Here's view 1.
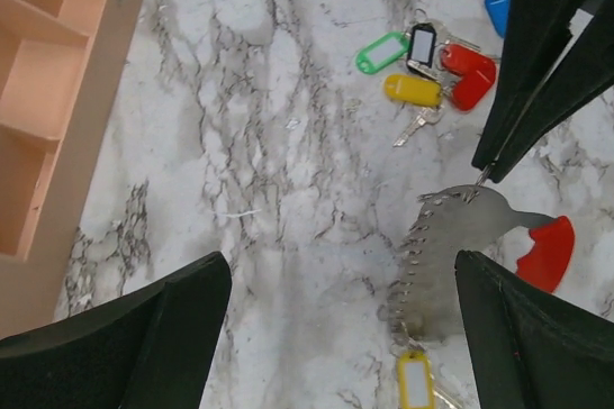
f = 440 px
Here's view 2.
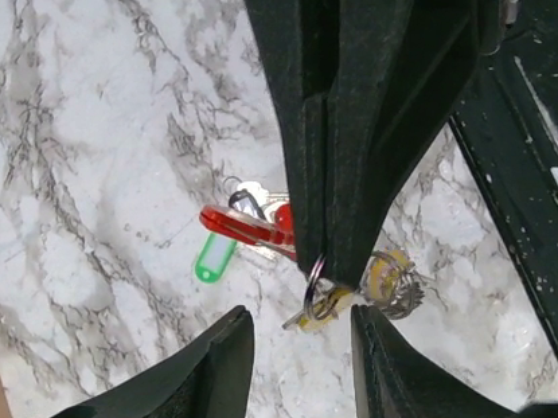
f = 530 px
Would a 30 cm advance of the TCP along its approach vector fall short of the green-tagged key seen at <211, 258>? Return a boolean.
false

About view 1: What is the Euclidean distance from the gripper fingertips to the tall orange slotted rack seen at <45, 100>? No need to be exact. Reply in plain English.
Distance from the fingertips to the tall orange slotted rack seen at <45, 100>: 29 cm.

